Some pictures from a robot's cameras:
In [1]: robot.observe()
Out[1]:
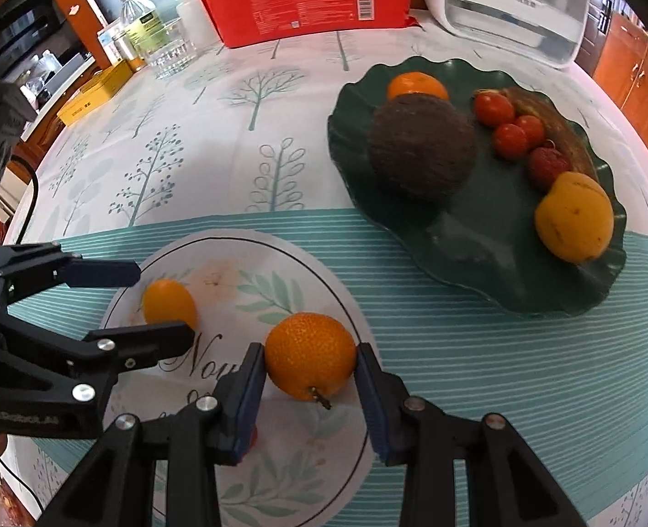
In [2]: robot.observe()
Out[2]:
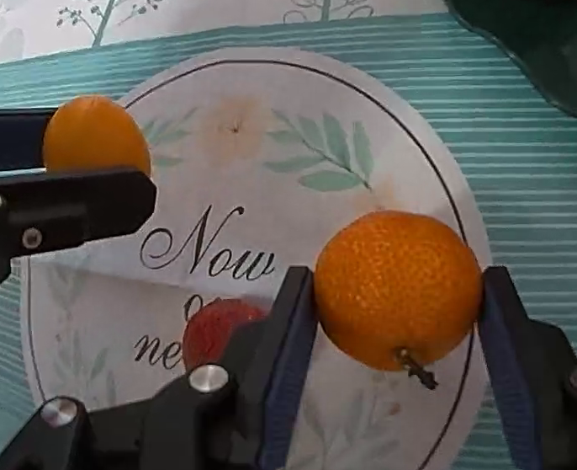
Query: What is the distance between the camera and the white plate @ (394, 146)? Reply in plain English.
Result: The depth of the white plate @ (394, 146) is 6.8 inches.
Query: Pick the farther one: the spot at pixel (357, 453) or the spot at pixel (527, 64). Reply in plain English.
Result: Checking the spot at pixel (357, 453) against the spot at pixel (527, 64), the farther from the camera turns out to be the spot at pixel (357, 453).
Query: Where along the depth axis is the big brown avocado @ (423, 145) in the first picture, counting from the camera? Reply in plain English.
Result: The camera is separated from the big brown avocado @ (423, 145) in the first picture by 4.6 inches.
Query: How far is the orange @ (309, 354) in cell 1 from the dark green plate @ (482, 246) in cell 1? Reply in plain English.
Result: The vector from the orange @ (309, 354) in cell 1 to the dark green plate @ (482, 246) in cell 1 has a length of 4.5 inches.
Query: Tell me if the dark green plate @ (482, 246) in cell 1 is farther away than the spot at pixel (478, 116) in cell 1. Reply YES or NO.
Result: NO
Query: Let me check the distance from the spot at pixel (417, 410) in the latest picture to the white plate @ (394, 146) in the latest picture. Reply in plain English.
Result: The spot at pixel (417, 410) in the latest picture and the white plate @ (394, 146) in the latest picture sit about 3.5 inches from each other.
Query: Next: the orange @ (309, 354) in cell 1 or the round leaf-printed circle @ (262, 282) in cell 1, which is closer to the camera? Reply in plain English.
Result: Weighing the orange @ (309, 354) in cell 1 against the round leaf-printed circle @ (262, 282) in cell 1 for camera distance, the nearer is the orange.
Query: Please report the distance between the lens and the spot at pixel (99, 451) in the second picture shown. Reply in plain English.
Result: The spot at pixel (99, 451) in the second picture shown is at a depth of 3.1 inches.
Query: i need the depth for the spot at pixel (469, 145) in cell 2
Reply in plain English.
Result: The spot at pixel (469, 145) in cell 2 is at a depth of 6.4 inches.
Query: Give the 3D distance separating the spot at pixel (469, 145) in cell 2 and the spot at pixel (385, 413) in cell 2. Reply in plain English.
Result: The spot at pixel (469, 145) in cell 2 and the spot at pixel (385, 413) in cell 2 sit about 3.7 inches from each other.
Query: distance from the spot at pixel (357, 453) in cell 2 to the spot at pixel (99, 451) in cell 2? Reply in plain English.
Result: The straight-line distance between the spot at pixel (357, 453) in cell 2 and the spot at pixel (99, 451) in cell 2 is 3.9 inches.
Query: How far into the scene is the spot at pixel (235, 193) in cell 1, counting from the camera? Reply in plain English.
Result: The estimated depth of the spot at pixel (235, 193) in cell 1 from the camera is 7.4 inches.
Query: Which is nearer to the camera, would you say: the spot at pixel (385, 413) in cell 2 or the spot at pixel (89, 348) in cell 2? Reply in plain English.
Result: Comparing the spot at pixel (385, 413) in cell 2 and the spot at pixel (89, 348) in cell 2, the smaller distance from the camera belongs to the spot at pixel (385, 413) in cell 2.
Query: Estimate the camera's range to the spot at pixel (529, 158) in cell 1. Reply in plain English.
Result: Relative to the camera, the spot at pixel (529, 158) in cell 1 sits at a depth of 5.8 inches.
